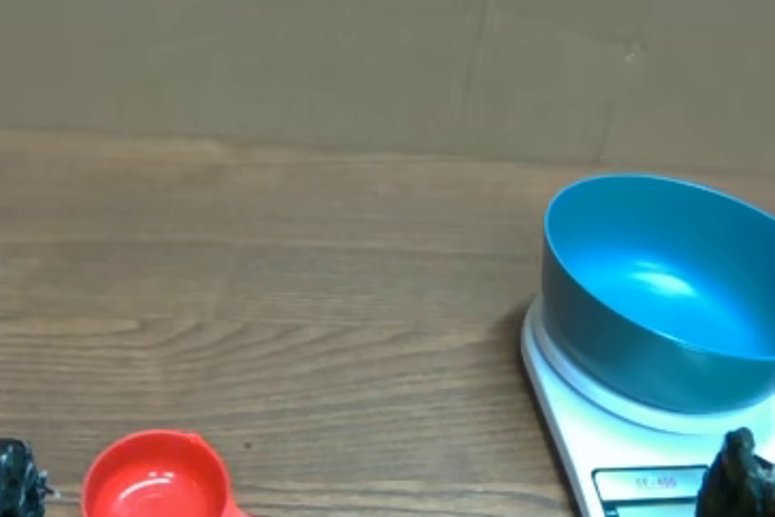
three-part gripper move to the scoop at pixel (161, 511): left 10.2 centimeters, then down 18.5 centimeters, then forward 16.2 centimeters
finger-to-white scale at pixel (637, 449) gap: 31.5 centimeters
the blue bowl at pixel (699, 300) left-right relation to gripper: right
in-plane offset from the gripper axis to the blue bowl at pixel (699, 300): right 20.6 centimeters, then down 16.2 centimeters
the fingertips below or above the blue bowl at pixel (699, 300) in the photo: below
